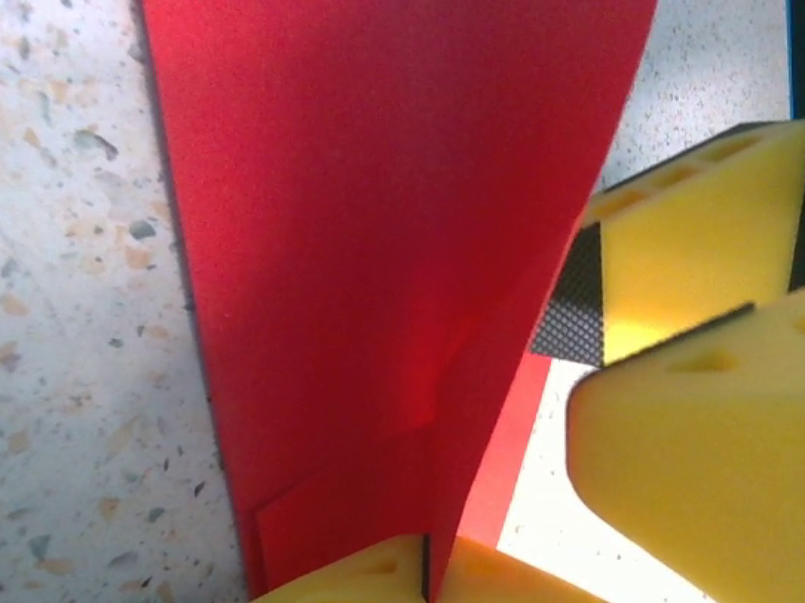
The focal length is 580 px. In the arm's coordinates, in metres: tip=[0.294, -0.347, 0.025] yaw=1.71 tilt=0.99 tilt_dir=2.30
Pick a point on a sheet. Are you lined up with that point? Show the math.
Sheet: pixel (395, 223)
Spot straight below the gripper: (380, 553)
Offset right in the picture ≈ 0.000 m
Offset up in the picture ≈ 0.057 m
Picture right, in the arm's axes = (cos(yaw), sin(yaw)) = (cos(1.71), sin(1.71)) = (-0.139, 0.990)
Picture up, in the arm's axes = (-sin(yaw), cos(yaw)) = (-0.990, -0.139)
Move = offset right × picture right + offset up × picture up = 0.000 × (-0.139, 0.990) + 0.057 × (-0.990, -0.139) = (-0.056, -0.008) m
New position = tip + move = (0.294, -0.347) + (-0.056, -0.008) = (0.238, -0.355) m
Distance to move = √((-0.056)² + (-0.008)²) = 0.057 m
Lined up (within 0.02 m)? 0.057 ≥ 0.02, so no
